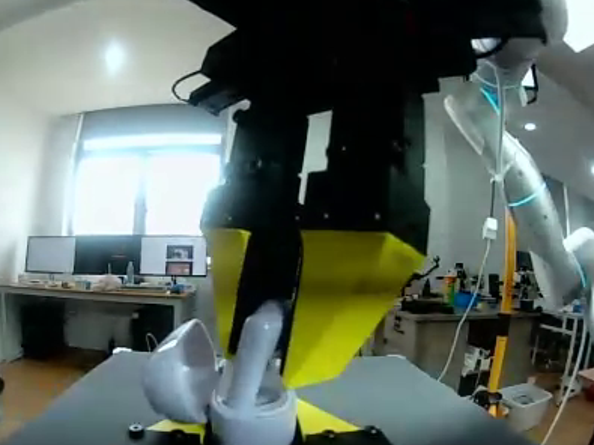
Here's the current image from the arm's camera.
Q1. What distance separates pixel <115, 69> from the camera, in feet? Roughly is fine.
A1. 7 ft

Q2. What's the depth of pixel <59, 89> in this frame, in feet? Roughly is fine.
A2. 7 ft

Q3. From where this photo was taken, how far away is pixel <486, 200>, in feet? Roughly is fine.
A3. 10 ft

